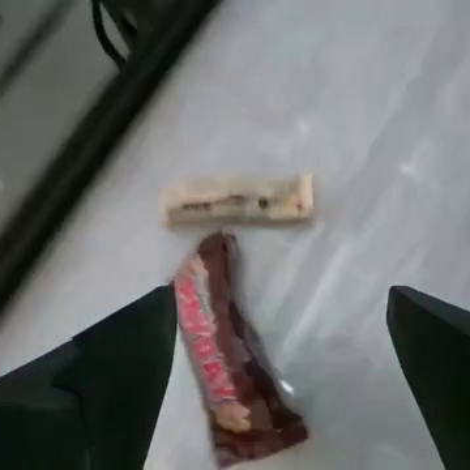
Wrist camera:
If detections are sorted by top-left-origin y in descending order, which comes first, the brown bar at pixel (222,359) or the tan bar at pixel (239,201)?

The brown bar

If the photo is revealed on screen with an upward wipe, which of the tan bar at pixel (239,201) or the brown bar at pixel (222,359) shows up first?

The brown bar

